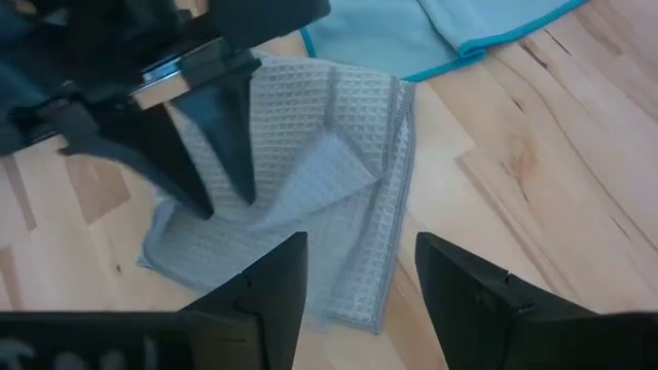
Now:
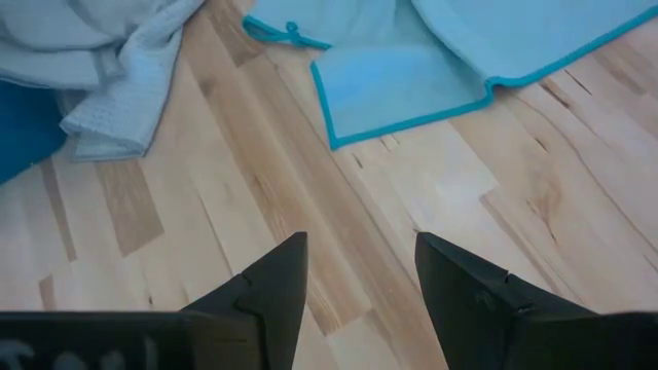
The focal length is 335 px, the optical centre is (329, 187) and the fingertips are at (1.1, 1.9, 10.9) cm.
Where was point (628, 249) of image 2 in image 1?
[597, 209]
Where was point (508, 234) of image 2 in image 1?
[481, 195]
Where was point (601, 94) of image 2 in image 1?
[580, 54]
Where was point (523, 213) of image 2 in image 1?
[498, 174]
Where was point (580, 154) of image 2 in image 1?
[556, 116]
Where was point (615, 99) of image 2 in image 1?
[593, 59]
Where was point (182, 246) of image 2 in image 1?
[149, 212]
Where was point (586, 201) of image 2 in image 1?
[559, 163]
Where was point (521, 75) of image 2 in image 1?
[501, 33]
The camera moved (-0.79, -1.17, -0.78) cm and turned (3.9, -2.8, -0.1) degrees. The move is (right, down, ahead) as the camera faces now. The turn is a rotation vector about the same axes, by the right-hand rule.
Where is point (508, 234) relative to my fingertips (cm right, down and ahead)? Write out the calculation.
In image 1: (481, 195)
Lens distortion: small
With the camera's turn undone = (481, 195) rotated by (-3.9, 2.8, 0.1) degrees = (502, 219)
Disparity in y = 219 - 234 = -15 px
Pixels from centre = 219 - 187 = 32 px
Depth = (focal length * move down - pixels from centre * move ahead) / disparity = (335 * (-1.17) - 32 * (-0.78)) / (-15) = (-391.95 - (-24.96)) / (-15) = -366.99 / (-15) = 24.5 cm
Right of the camera = (x - centre x) * depth / focal length = (508 - 329) * 24.5 / 335 = 13.1 cm
Down from the camera = (y - centre y) * depth / focal length = (234 - 187) * 24.5 / 335 = 3.4 cm
From the fingertips = (right, down, depth) - fingertips = (13.1, 3.4, 24.5) - (1.1, 1.9, 10.9) = (12.0, 1.5, 13.6) cm
Between the fingers? no
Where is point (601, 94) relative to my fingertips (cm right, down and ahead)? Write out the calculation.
In image 1: (580, 54)
Lens distortion: small
With the camera's turn undone = (580, 54) rotated by (-3.9, 2.8, 0.1) degrees = (600, 76)
Disparity in y = 76 - 94 = -18 px
Pixels from centre = 76 - 187 = -111 px
Depth = (focal length * move down - pixels from centre * move ahead) / disparity = (335 * (-1.17) - (-111) * (-0.78)) / (-18) = (-391.95 - 86.58) / (-18) = -478.53 / (-18) = 26.6 cm
Right of the camera ≈ 21.9 cm
Down from the camera ≈ -7.6 cm
From the fingertips = (right, down, depth) - fingertips = (21.9, -7.6, 26.6) - (1.1, 1.9, 10.9) = (20.8, -9.5, 15.7) cm
Between the fingers? no
